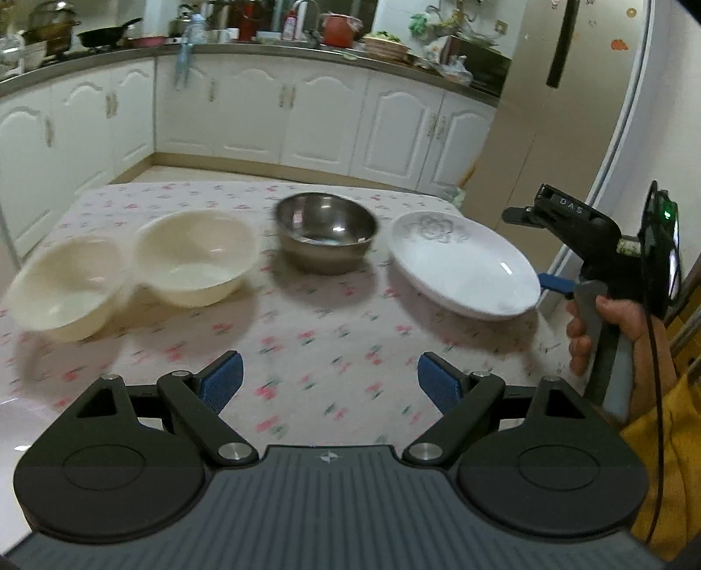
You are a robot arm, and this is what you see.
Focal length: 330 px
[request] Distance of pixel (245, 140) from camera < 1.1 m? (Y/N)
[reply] N
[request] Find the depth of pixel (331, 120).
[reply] 1.45 m
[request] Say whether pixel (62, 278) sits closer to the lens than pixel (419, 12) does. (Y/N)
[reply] Y
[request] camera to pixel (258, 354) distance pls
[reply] 0.20 m
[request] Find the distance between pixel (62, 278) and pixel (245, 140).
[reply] 1.57 m
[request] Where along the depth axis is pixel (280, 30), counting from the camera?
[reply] 1.45 m
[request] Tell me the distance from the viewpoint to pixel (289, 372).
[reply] 0.20 m
